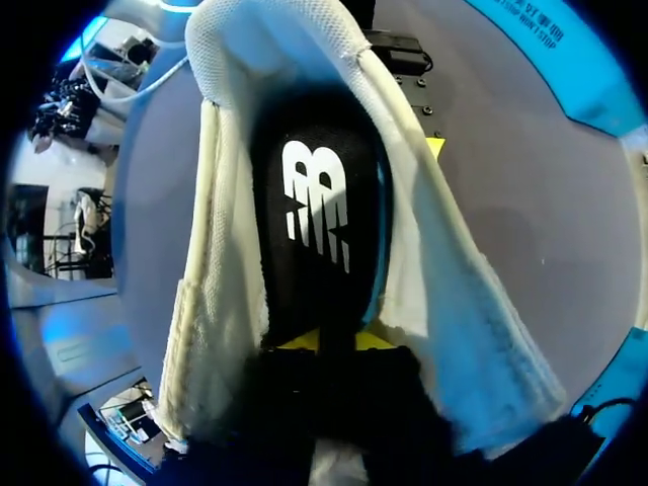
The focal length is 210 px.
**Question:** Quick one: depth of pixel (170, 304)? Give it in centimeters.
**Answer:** ~15.8 cm

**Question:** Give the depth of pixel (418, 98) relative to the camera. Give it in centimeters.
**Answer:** ~8.8 cm

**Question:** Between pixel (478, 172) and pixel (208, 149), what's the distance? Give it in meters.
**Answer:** ~0.158 m

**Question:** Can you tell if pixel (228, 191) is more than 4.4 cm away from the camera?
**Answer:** Yep

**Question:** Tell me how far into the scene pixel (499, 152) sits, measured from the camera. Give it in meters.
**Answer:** ~0.117 m

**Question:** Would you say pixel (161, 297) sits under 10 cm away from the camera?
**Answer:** Nope

